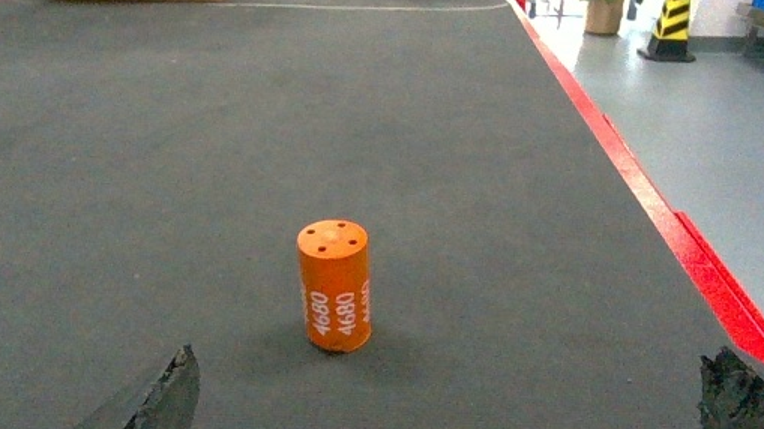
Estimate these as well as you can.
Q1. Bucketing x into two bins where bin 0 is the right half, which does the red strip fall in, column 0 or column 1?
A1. column 0

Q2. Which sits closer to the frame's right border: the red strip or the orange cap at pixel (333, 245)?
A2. the red strip

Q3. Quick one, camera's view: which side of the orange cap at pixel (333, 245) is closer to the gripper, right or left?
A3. right

